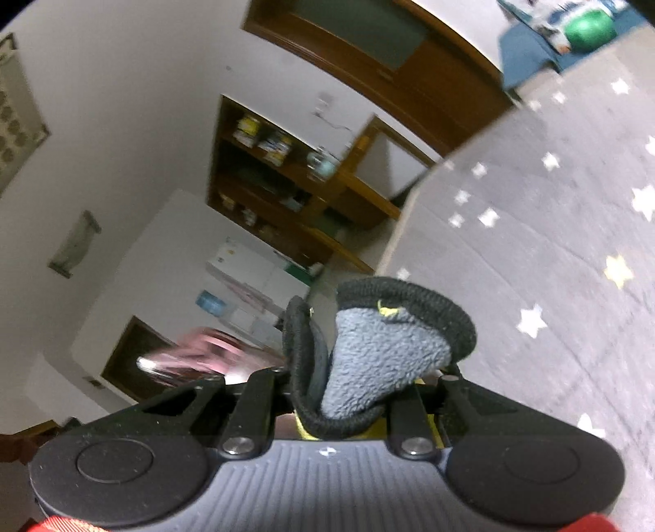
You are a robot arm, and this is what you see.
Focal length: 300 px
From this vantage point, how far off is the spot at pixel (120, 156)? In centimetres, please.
259.8 cm.
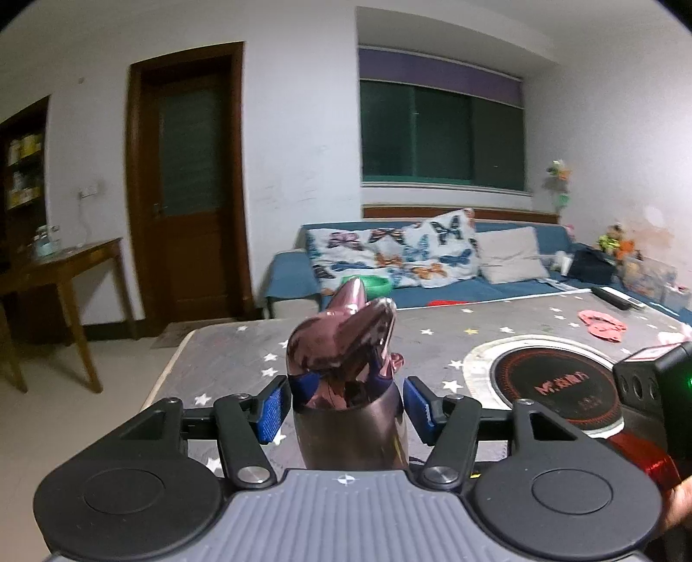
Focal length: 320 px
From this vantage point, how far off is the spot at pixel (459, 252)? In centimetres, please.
213.6 cm.
